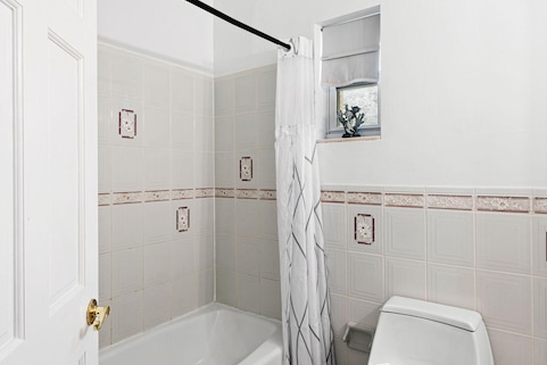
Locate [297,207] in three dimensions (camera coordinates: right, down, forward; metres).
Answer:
(0.12, 0.13, 1.82)

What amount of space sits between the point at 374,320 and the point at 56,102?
5.45 feet

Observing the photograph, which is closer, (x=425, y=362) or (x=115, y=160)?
(x=425, y=362)

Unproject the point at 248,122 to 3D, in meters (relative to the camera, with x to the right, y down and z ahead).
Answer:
(-0.16, -0.38, 2.27)

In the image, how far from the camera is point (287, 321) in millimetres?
1811

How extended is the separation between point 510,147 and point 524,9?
54 centimetres

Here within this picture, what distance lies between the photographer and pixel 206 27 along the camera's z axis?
2414 millimetres

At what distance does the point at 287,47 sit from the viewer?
1.90m

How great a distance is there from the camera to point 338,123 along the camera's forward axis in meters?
2.07

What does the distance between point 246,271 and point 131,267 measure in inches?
28.0

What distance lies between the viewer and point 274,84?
84.7 inches

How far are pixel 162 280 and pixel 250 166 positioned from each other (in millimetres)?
875

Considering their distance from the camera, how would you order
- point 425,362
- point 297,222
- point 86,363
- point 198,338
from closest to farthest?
point 86,363 → point 425,362 → point 297,222 → point 198,338

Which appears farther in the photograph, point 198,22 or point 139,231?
point 198,22

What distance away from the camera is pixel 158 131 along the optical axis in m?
2.06

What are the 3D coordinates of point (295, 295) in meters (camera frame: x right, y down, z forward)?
(0.11, 0.58, 1.80)

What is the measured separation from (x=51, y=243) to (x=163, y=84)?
154 cm

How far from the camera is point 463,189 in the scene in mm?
1579

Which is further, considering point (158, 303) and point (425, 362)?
point (158, 303)

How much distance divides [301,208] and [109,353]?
3.97ft

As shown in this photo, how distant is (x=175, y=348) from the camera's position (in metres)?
2.02

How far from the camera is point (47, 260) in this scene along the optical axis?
0.70 metres

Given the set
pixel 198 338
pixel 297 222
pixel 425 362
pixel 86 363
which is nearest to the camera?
pixel 86 363
